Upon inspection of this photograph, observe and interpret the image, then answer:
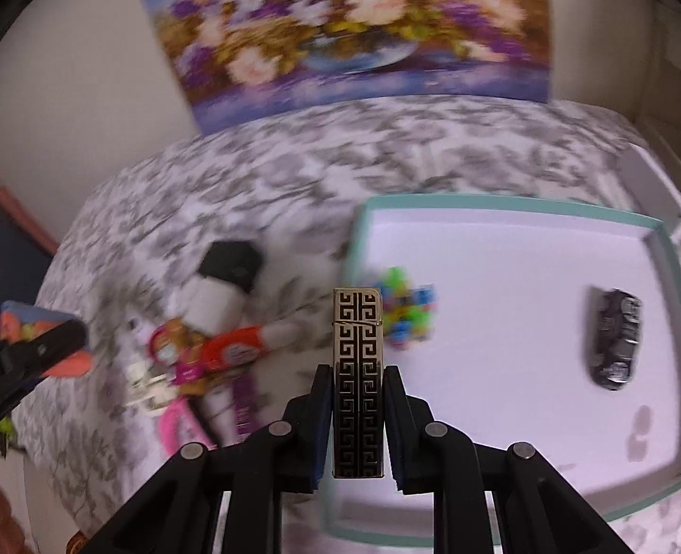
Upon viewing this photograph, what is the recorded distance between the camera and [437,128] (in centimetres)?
29.5

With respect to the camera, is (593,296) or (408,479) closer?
(408,479)

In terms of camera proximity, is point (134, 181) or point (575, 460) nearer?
point (575, 460)

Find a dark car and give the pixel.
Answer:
[614,336]

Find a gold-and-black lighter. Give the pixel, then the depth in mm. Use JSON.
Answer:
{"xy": [358, 380], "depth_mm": 109}

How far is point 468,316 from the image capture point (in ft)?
0.60

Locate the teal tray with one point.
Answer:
[670, 304]

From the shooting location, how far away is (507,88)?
0.30 m

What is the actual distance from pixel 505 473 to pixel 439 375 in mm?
113

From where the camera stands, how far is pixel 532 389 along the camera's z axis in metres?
0.14

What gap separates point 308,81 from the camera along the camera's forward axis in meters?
0.36

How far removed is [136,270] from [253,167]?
20.0 centimetres

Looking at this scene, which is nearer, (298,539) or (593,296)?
(298,539)

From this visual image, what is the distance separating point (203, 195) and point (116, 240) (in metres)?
0.21

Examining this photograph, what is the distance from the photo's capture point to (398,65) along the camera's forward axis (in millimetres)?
322

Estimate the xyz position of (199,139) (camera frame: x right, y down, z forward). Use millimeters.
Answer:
(-265, -260, 458)

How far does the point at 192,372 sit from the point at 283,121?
36.6cm

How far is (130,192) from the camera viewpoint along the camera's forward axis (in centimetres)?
45.2

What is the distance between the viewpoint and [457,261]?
20.4 centimetres

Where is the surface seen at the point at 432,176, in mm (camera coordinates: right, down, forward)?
(87, -97, 257)
